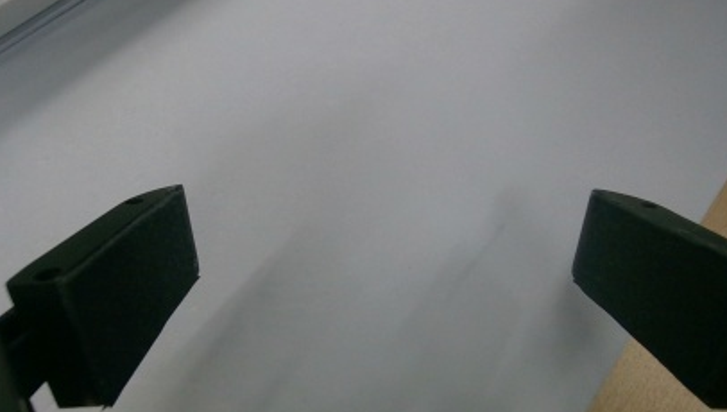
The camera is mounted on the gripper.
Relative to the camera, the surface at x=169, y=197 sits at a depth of 7.6 centimetres.
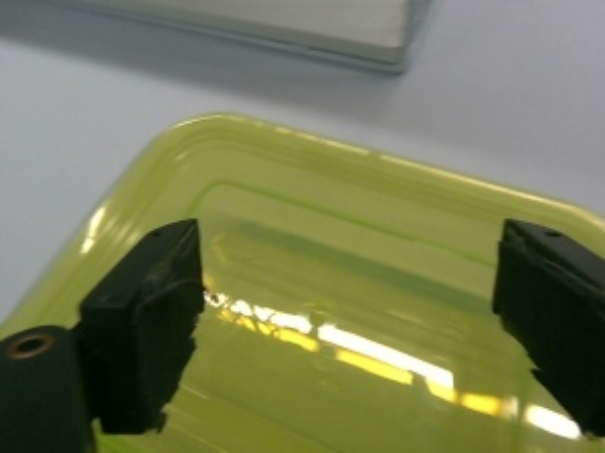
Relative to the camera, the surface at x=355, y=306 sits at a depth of 16.8 centimetres.
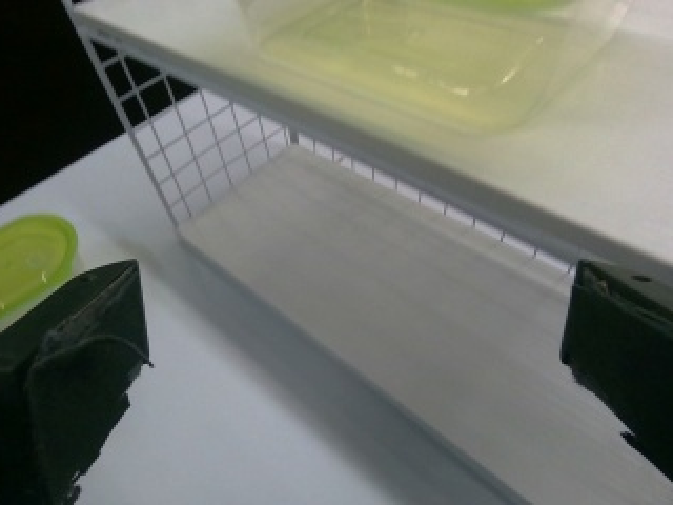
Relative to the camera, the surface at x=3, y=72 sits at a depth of 102.0 centimetres.
